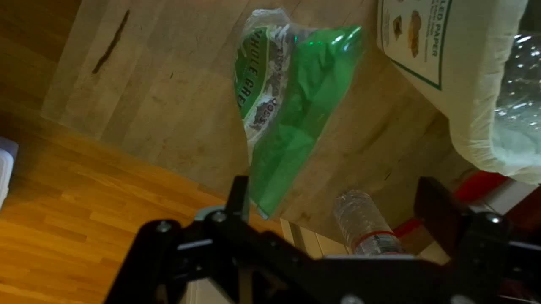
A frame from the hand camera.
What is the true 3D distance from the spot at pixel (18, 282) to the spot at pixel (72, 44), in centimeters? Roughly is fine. ~201 centimeters
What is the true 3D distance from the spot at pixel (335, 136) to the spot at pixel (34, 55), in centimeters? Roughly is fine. ~128 centimeters
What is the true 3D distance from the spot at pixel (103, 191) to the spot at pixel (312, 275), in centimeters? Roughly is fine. ~167 centimeters
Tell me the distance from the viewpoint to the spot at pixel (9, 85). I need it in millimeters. It's about 1209 millimeters away.
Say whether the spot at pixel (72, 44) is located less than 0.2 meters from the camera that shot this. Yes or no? No
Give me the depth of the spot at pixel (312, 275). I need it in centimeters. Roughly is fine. It's about 8 centimeters away.
